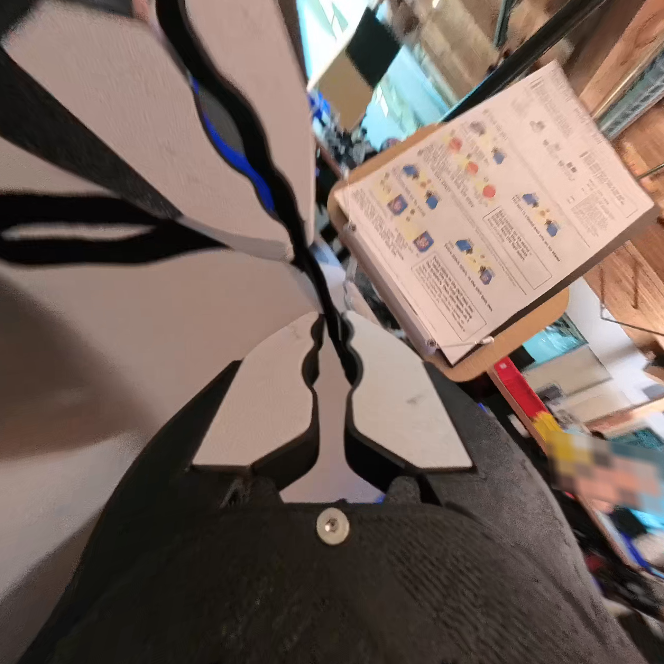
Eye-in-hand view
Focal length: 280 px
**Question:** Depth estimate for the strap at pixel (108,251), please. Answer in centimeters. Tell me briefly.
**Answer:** It's about 19.0 centimetres away.

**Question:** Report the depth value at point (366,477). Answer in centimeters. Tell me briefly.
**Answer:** It's roughly 7.6 centimetres from the lens.

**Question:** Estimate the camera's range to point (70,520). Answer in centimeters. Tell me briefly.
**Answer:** The depth is 11.5 centimetres.

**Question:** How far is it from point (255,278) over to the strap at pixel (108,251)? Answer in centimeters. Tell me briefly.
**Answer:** About 15.1 centimetres.

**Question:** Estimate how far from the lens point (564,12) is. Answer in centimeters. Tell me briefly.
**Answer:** The depth is 58.5 centimetres.

